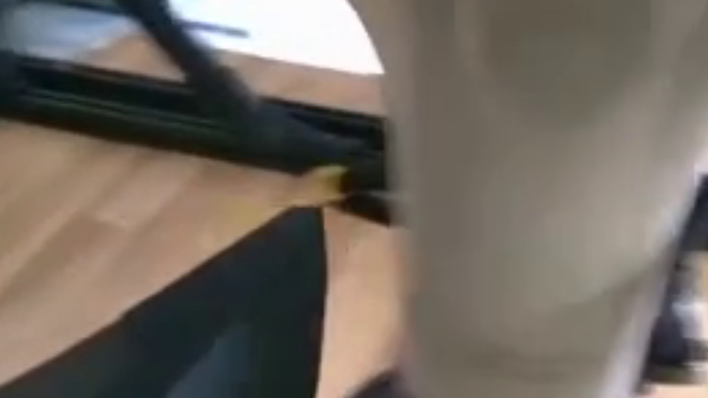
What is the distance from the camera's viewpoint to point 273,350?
8.6 centimetres

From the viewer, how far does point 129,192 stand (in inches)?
23.45

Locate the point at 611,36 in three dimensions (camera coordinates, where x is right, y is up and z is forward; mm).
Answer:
(28, 17, 91)

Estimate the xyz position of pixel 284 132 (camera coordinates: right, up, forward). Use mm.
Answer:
(-47, 48, 625)

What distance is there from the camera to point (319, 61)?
29.95 inches

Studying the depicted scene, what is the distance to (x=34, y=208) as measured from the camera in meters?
0.574

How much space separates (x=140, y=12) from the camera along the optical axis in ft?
1.954

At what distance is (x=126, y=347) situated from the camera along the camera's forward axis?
7.3 centimetres

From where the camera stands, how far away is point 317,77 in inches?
28.75

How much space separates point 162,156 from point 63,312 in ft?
0.573

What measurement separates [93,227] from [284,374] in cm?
49.3

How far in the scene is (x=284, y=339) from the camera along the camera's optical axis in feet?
0.292
